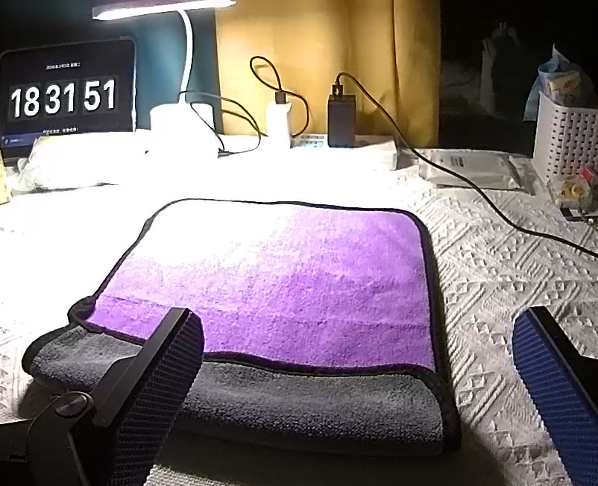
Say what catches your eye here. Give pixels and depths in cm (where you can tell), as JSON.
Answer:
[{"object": "white basket", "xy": [577, 138], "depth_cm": 49.0}, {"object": "black cable", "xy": [591, 253]}, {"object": "tablet clock", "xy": [66, 101], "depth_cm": 61.6}, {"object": "lit desk lamp", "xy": [180, 4], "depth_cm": 46.8}]

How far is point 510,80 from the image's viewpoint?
24.10 inches

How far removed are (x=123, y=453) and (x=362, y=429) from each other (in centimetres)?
19.8

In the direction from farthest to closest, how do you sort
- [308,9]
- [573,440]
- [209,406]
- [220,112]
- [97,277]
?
[220,112]
[308,9]
[97,277]
[209,406]
[573,440]

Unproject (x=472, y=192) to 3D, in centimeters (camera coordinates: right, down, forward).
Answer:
(21.0, -5.9, 53.3)

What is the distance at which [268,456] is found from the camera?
251 mm

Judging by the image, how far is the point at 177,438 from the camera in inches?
10.24

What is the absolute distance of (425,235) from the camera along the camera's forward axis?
45.3 centimetres

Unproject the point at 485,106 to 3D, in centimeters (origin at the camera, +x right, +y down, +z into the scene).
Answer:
(28.3, -20.7, 64.1)

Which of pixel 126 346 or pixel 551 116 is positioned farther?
pixel 551 116

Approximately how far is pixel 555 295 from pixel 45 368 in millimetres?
405

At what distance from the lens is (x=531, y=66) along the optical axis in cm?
59.9

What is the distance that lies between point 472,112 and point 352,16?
235mm

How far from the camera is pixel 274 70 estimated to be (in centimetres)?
63.2

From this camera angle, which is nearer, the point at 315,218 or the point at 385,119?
the point at 315,218

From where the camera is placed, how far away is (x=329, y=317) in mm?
355

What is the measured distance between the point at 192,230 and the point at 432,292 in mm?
247

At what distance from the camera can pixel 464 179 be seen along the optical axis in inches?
20.81
